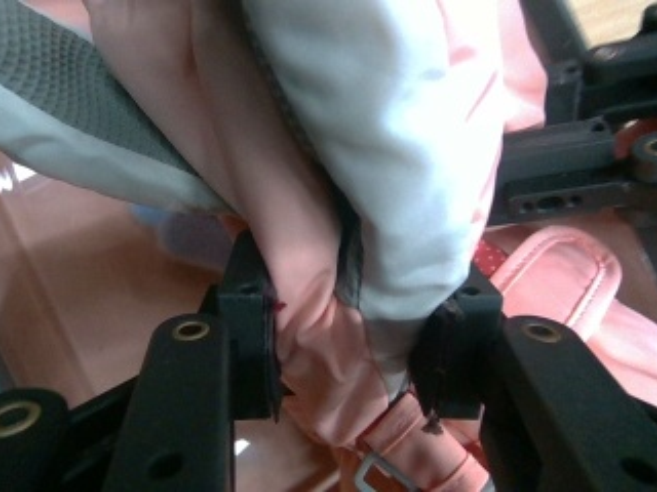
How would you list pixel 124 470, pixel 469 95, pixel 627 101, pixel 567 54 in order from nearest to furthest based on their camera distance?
1. pixel 124 470
2. pixel 469 95
3. pixel 627 101
4. pixel 567 54

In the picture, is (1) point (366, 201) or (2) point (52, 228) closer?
(1) point (366, 201)

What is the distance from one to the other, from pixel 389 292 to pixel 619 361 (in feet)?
0.19

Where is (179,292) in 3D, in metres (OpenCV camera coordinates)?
(-0.056, 0.017, 0.164)

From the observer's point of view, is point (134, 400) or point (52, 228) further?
point (52, 228)

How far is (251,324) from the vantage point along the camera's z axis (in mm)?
77

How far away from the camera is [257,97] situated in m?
0.07

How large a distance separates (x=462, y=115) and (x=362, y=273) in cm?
3.1

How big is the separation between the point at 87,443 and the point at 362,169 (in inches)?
2.19

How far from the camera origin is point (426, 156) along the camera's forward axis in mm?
64

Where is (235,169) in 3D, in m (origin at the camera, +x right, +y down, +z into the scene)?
(-0.017, -0.014, 0.078)

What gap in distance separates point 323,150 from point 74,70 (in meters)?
0.05

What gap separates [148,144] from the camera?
83 millimetres

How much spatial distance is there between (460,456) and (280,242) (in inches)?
2.34

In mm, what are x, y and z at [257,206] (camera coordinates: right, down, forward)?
(-13, -7, 78)

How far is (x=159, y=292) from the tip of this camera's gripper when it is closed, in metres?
0.08

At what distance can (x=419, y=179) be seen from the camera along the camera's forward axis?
66 mm

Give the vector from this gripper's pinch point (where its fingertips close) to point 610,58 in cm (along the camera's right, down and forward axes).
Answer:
(7.3, -5.7, 0.9)

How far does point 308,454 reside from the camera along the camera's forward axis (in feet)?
0.57

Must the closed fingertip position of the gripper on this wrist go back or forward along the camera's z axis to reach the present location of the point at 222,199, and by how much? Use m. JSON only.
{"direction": "back", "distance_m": 0.023}

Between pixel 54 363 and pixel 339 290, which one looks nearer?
pixel 339 290

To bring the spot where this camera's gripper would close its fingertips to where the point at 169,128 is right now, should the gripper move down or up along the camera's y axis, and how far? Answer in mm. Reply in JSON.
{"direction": "up", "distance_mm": 30}

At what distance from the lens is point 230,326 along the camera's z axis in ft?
0.25

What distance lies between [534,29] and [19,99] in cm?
16.4

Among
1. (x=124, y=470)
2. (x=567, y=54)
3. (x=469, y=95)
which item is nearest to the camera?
(x=124, y=470)

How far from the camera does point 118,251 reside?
15.6cm

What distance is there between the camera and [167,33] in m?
0.07
